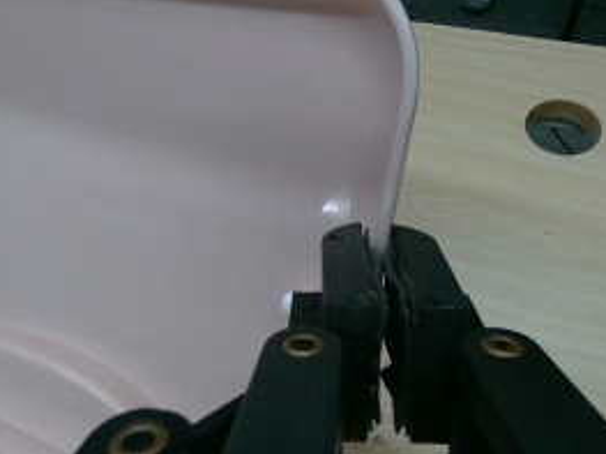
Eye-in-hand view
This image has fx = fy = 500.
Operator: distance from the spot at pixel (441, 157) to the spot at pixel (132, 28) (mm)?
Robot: About 227 mm, straight-line.
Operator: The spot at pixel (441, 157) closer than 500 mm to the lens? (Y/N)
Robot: Y.
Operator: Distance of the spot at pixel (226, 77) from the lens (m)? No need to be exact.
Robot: Estimated at 0.16 m.
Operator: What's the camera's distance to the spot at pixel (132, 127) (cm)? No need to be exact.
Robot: The camera is 18 cm from the spot at pixel (132, 127).
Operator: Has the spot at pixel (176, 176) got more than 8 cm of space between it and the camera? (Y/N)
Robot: Y.
